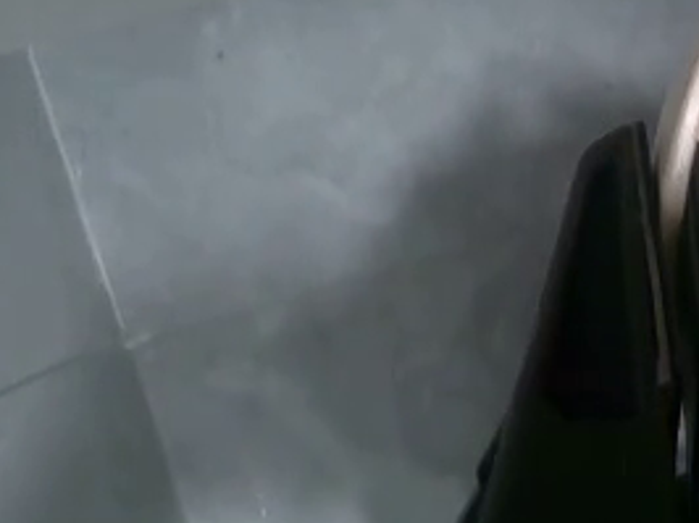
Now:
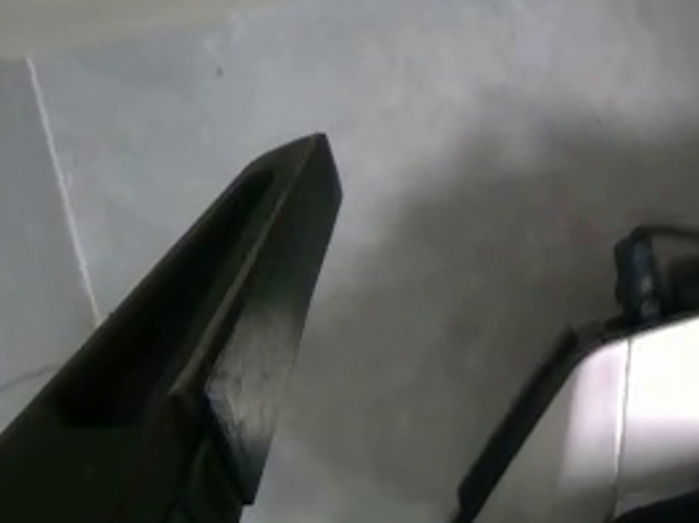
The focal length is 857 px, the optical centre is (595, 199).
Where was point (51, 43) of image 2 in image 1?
[43, 35]
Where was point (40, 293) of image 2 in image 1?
[55, 287]
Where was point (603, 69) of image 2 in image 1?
[610, 31]
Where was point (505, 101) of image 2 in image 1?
[512, 69]
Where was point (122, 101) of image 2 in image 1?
[124, 90]
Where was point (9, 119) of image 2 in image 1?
[12, 114]
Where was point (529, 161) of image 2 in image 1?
[539, 130]
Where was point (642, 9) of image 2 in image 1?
out of view
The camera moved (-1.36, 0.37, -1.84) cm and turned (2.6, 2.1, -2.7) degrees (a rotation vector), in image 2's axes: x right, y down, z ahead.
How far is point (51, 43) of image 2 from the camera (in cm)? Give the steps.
Match in image 1: (43, 35)
Lens distortion: too large to triangulate
Depth ≈ 56.0 cm
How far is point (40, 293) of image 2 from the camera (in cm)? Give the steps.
Match in image 1: (55, 287)
Lens distortion: too large to triangulate
Depth ≈ 61.6 cm
